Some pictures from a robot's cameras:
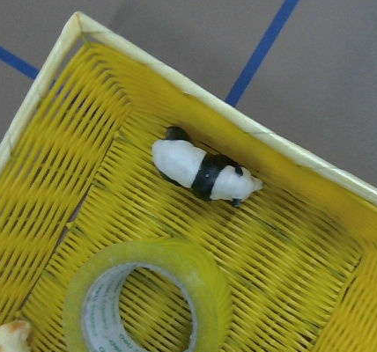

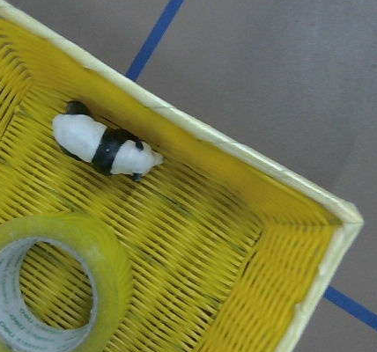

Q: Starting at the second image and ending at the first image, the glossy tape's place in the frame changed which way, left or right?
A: Right
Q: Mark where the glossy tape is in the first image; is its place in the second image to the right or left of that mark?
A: Left
